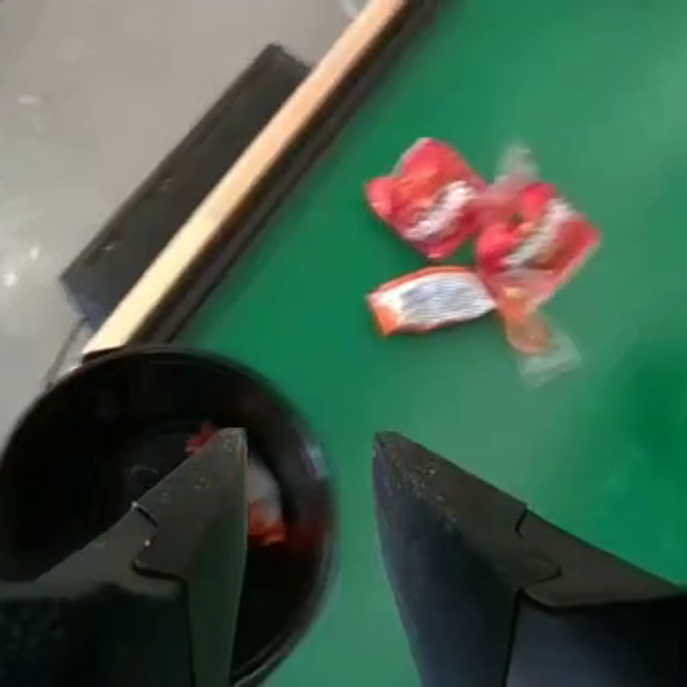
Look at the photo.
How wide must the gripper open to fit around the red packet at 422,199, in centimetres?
6.9 cm
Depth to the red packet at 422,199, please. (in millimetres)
408 mm
